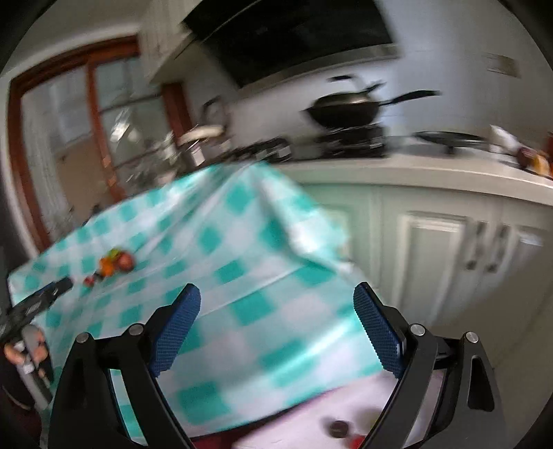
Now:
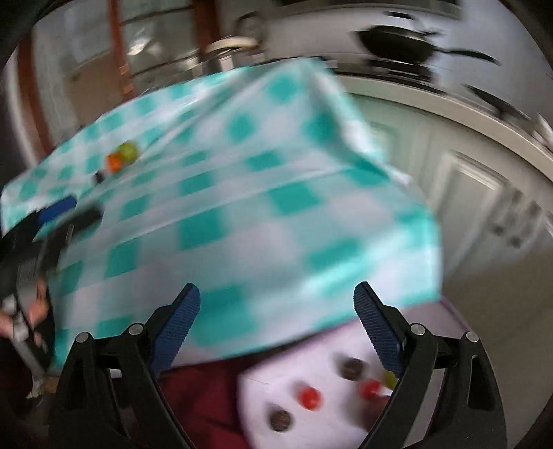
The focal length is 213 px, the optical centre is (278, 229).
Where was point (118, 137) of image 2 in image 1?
[107, 242]
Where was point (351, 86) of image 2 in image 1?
[301, 178]
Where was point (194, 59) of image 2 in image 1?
[171, 146]
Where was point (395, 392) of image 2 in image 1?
on the gripper
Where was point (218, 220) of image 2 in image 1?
[195, 332]
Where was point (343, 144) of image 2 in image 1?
[290, 249]
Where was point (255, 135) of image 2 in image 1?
[221, 245]
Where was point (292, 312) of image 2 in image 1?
[254, 398]
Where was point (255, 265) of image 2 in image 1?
[224, 367]
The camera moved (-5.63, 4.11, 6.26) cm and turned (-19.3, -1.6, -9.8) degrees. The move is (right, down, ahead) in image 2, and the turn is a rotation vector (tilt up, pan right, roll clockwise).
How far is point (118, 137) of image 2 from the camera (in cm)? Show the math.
Match in image 1: (107, 242)
Lens distortion: too large to triangulate
Depth ≈ 45.5 cm
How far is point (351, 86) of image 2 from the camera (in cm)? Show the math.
Match in image 1: (301, 178)
Lens distortion: too large to triangulate
Depth ≈ 37.9 cm
